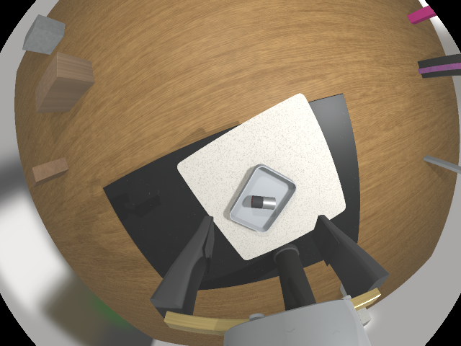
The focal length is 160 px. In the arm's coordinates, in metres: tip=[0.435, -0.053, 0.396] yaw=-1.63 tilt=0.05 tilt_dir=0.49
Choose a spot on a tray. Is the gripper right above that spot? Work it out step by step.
Tray: pixel (263, 188)
Going straight down, the gripper lands at: (248, 156)
Offset right in the image ≈ 0.044 m
Offset up in the image ≈ -0.085 m
Image right, in the arm's axes = (cos(yaw), sin(yaw)) = (cos(-1.63), sin(-1.63)) = (-0.059, -0.998)
Image up, in the arm's axes = (-sin(yaw), cos(yaw)) = (0.998, -0.059)
Move = offset right × image right + offset up × image up = 0.044 × (-0.059, -0.998) + (-0.085) × (0.998, -0.059) = (-0.087, -0.039) m
New position = tip + move = (0.435, -0.053) + (-0.087, -0.039) = (0.348, -0.092) m
Distance to move = √((-0.087)² + (-0.039)²) = 0.095 m
Lined up (within 0.02 m)? 0.095 ≥ 0.02, so no
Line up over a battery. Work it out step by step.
Battery: pixel (263, 202)
Going straight down, the gripper lands at: (248, 156)
Offset right in the image ≈ 0.043 m
Offset up in the image ≈ -0.112 m
Image right, in the arm's axes = (cos(yaw), sin(yaw)) = (cos(-1.63), sin(-1.63)) = (-0.059, -0.998)
Image up, in the arm's axes = (-sin(yaw), cos(yaw)) = (0.998, -0.059)
Move = offset right × image right + offset up × image up = 0.043 × (-0.059, -0.998) + (-0.112) × (0.998, -0.059) = (-0.114, -0.036) m
New position = tip + move = (0.435, -0.053) + (-0.114, -0.036) = (0.321, -0.089) m
Distance to move = √((-0.114)² + (-0.036)²) = 0.120 m
Lined up before the move (within 0.02 m)? 0.120 ≥ 0.02, so no
